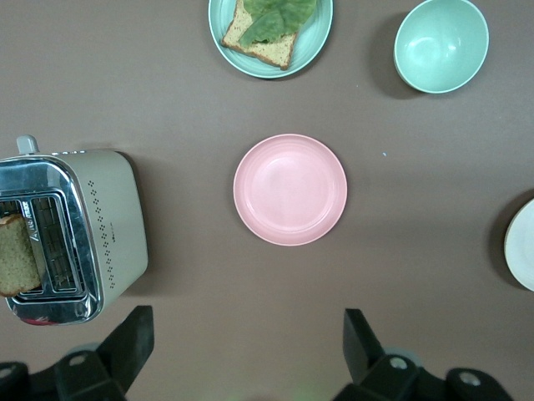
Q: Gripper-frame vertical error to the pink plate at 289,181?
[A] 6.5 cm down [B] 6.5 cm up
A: B
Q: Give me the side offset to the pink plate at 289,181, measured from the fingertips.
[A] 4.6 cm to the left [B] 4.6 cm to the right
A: B
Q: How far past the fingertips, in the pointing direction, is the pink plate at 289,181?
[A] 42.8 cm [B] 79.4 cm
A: A
